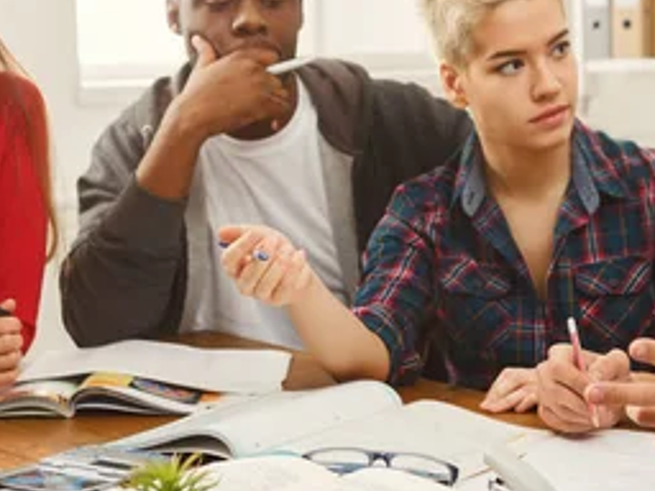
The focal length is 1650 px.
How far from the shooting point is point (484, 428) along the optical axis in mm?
1714

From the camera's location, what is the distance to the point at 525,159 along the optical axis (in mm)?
2145

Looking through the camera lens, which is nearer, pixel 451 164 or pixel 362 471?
pixel 362 471

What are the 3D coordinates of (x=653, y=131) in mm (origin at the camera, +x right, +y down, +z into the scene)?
(855, -299, 4270)

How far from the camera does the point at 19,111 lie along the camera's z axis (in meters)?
2.15

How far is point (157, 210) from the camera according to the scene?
228cm

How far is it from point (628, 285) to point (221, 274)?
2.20ft

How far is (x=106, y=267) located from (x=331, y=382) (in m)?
0.45

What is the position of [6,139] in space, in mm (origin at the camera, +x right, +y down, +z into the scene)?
(-407, -135, 2130)

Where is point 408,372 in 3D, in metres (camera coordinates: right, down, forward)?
(0.10, 0.16, 2.04)

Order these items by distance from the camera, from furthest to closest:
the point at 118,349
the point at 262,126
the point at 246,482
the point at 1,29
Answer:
the point at 1,29 > the point at 262,126 > the point at 118,349 > the point at 246,482

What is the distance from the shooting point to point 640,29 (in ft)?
13.2

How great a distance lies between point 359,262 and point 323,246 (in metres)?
0.06

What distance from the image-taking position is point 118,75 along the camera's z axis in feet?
12.3

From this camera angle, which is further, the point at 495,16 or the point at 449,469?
the point at 495,16

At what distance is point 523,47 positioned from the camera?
209cm

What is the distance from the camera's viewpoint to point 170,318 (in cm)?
239

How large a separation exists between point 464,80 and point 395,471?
0.88 m

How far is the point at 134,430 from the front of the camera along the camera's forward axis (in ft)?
5.88

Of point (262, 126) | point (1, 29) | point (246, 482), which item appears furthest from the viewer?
point (1, 29)

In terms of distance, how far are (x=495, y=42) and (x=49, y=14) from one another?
1.60 meters

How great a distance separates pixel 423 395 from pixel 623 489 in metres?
0.53

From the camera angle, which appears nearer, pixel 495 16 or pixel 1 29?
pixel 495 16
